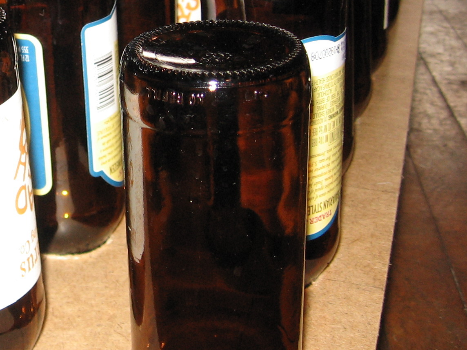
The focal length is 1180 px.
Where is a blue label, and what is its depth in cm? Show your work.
Position in the image: (103, 98)
Edges: (98, 21), (107, 182)
Apparent span = √((107 - 98)² + (182 - 21)²) = 161 px
True span ≈ 7.3 cm
Depth = focal length · true span / apparent span = 1180 · 7.3 / 161 = 53.5 cm
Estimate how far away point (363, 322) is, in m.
0.503
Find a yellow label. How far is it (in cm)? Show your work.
Position in the image: (325, 134)
Edges: (319, 235), (329, 39)
Apparent span = √((329 - 319)² + (235 - 39)²) = 196 px
True span ≈ 8.5 cm
Depth = focal length · true span / apparent span = 1180 · 8.5 / 196 = 51.2 cm
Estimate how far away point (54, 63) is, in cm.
52.0
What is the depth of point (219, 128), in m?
0.404
